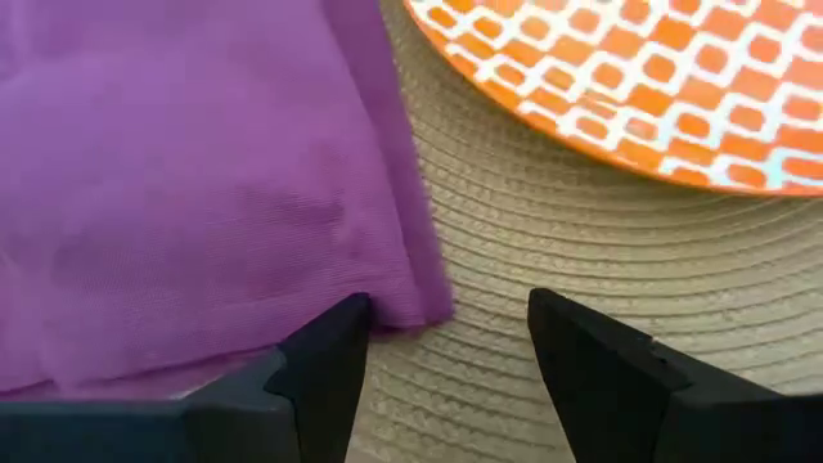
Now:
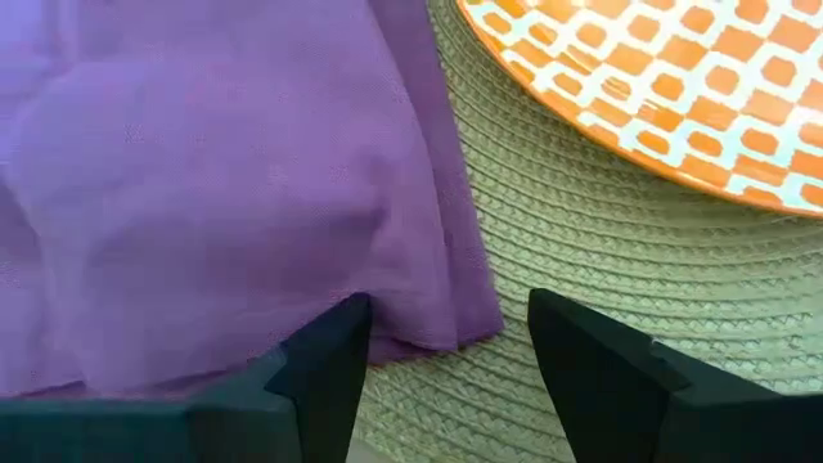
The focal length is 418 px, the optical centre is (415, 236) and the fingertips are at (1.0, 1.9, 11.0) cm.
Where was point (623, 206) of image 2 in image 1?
[567, 191]
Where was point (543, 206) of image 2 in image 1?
[493, 194]
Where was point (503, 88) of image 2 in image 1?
[451, 81]
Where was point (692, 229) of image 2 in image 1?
[632, 211]
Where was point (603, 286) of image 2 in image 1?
[552, 269]
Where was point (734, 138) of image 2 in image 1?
[669, 122]
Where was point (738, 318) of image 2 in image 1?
[677, 294]
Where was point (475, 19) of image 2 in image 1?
[419, 15]
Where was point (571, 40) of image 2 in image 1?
[515, 33]
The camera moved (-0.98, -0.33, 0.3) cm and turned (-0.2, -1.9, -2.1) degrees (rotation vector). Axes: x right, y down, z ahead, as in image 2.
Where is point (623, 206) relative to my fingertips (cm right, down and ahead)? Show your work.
Same point in image 1: (567, 191)
Lens distortion: small
With the camera's turn undone = (567, 191) rotated by (0.2, 1.9, 2.1) degrees = (585, 195)
Shift in x = 585 - 623 = -38 px
Pixels from centre = 585 - 415 = 170 px
Depth = (focal length × move right - pixels from centre × move ahead) / shift = (418 × (-0.98) - 170 × 0.3) / (-38) = (-409.64 - 51) / (-38) = -460.64 / (-38) = 12.1 cm
Right of the camera = (x - centre x) × depth / focal length = (623 - 415) × 12.1 / 418 = 6.0 cm
Down from the camera = (y - centre y) × depth / focal length = (206 - 236) × 12.1 / 418 = -0.9 cm
From the fingertips = (right, down, depth) - fingertips = (6.0, -0.9, 12.1) - (1.0, 1.9, 11.0) = (5.0, -2.8, 1.1) cm
Between the fingers? no
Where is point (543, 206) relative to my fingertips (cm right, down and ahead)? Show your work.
Same point in image 1: (493, 194)
Lens distortion: small
With the camera's turn undone = (493, 194) rotated by (0.2, 1.9, 2.1) degrees = (509, 195)
Shift in x = 509 - 543 = -34 px
Pixels from centre = 509 - 415 = 94 px
Depth = (focal length × move right - pixels from centre × move ahead) / shift = (418 × (-0.98) - 94 × 0.3) / (-34) = (-409.64 - 28.2) / (-34) = -437.84 / (-34) = 12.9 cm
Right of the camera = (x - centre x) × depth / focal length = (543 - 415) × 12.9 / 418 = 4.0 cm
Down from the camera = (y - centre y) × depth / focal length = (206 - 236) × 12.9 / 418 = -0.9 cm
From the fingertips = (right, down, depth) - fingertips = (4.0, -0.9, 12.9) - (1.0, 1.9, 11.0) = (3.0, -2.8, 1.9) cm
Between the fingers? no
